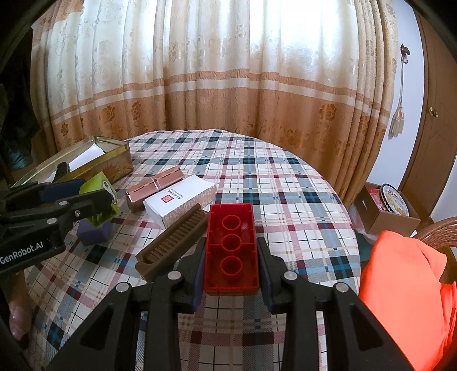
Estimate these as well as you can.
If the robot clears objects from left to right in the image, which does it pick first, the red block at <230, 255> or the green block at <99, 182>?
[a] the red block [b] the green block
b
To move the view from the red block at <230, 255> over to the purple block at <89, 235>, should the camera pan right or left?
[a] right [b] left
b
Tapping the green block at <99, 182> on its right edge sends it which way, away from the centre or toward the centre of the image?
[a] away from the centre [b] toward the centre
a
